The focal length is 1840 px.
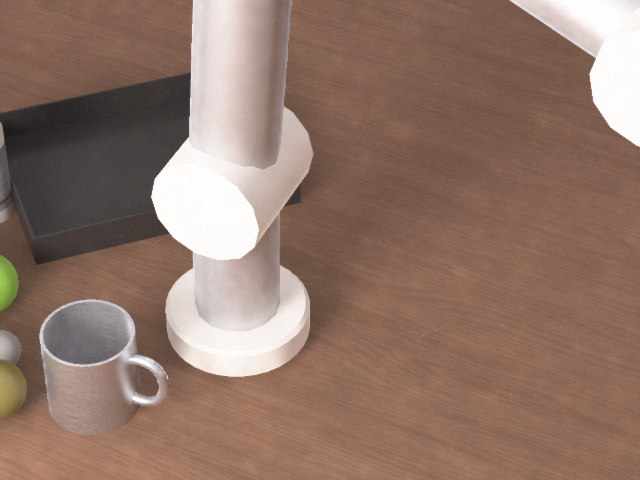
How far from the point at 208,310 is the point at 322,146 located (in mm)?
337

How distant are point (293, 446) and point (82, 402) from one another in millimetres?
198

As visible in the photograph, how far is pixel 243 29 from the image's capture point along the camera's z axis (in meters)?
1.516

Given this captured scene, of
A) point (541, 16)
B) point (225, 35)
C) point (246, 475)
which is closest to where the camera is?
point (541, 16)

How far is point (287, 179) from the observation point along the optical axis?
1.663 metres

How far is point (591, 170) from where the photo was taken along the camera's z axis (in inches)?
78.55

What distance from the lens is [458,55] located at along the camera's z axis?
215.0 cm

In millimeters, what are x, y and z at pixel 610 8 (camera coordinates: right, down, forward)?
(208, -166, 1316)

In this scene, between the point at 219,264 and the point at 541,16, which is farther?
the point at 219,264

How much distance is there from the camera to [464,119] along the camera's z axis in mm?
2060

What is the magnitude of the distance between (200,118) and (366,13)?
0.653 m

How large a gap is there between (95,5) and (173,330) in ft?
1.972

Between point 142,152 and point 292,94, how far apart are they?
7.71 inches

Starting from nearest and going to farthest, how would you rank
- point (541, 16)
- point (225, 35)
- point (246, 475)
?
1. point (541, 16)
2. point (225, 35)
3. point (246, 475)

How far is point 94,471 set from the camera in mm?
1673

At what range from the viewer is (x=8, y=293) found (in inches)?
70.76

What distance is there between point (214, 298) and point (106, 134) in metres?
0.368

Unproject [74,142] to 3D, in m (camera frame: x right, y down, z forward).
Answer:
(-0.270, -0.107, 2.021)

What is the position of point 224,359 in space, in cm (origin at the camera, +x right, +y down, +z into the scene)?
(-9.1, 11.3, 174.3)

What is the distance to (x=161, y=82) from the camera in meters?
2.055

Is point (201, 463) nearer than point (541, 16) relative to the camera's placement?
No

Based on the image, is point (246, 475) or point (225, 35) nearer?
point (225, 35)

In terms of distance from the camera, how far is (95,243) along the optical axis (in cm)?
188.7
